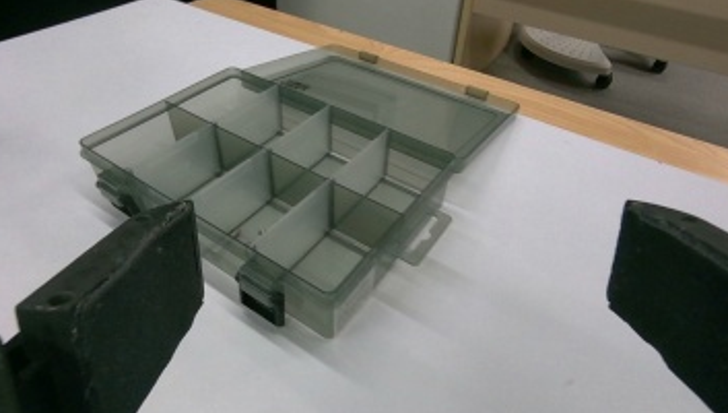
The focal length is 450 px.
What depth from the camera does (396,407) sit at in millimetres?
202

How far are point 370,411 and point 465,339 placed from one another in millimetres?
61

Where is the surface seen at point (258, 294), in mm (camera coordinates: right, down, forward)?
(-50, 41, 214)

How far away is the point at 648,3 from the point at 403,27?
69.8 cm

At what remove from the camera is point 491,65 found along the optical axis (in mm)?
1806

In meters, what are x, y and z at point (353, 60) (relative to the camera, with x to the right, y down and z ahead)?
(-0.010, -0.141, 0.429)

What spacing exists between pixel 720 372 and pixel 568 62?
5.888 ft

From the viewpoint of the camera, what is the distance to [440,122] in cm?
36.8

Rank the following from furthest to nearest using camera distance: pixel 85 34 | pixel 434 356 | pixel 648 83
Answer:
pixel 648 83
pixel 85 34
pixel 434 356

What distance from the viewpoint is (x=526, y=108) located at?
17.08 inches

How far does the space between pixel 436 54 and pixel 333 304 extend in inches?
55.82

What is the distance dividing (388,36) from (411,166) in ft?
4.36

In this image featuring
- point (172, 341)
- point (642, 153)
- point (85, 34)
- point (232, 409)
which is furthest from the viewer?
point (85, 34)

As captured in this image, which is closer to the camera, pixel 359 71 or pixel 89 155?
pixel 89 155

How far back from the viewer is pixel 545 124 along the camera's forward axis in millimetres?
377

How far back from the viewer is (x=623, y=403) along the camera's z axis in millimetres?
208

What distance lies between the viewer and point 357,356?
220 mm

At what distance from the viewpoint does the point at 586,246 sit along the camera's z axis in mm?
279

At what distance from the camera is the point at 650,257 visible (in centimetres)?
7.8

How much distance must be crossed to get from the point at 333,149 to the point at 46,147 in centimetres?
21.3

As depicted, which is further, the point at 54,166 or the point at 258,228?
the point at 54,166

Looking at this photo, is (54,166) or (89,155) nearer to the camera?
(89,155)

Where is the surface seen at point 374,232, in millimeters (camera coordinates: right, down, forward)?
(6, 14, 254)
